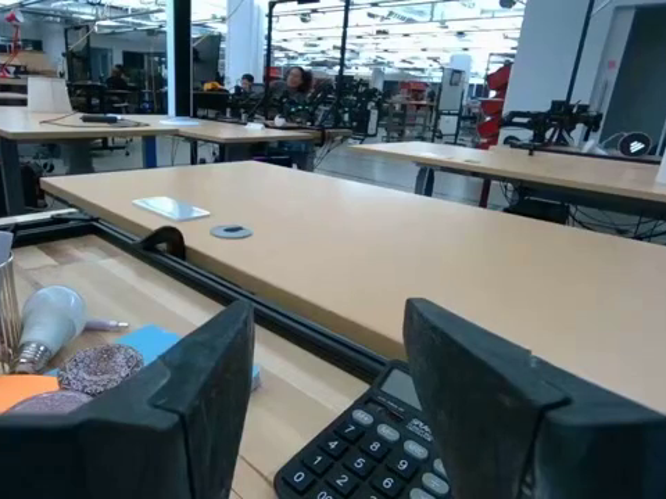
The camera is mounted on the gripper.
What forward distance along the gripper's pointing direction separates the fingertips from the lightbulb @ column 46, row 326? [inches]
10.5 in

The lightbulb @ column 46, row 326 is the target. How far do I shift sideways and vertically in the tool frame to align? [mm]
left by 232 mm and down by 156 mm

